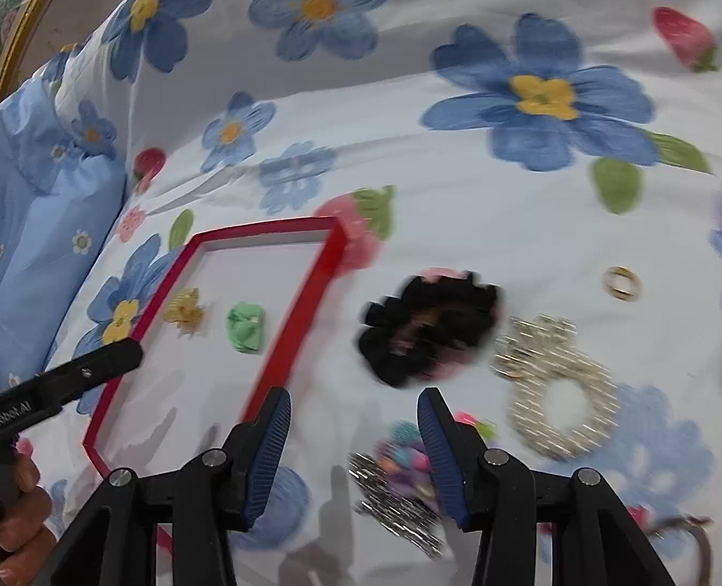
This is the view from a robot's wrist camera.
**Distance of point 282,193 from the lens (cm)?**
Maybe 37.8 centimetres.

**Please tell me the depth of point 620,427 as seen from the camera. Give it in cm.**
It's 12.1 centimetres away.

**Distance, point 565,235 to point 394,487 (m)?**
roughly 0.194 metres

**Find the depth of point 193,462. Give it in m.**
That's 0.069 metres.

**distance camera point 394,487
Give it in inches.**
Depth: 5.8 inches.

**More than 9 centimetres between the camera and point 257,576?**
yes

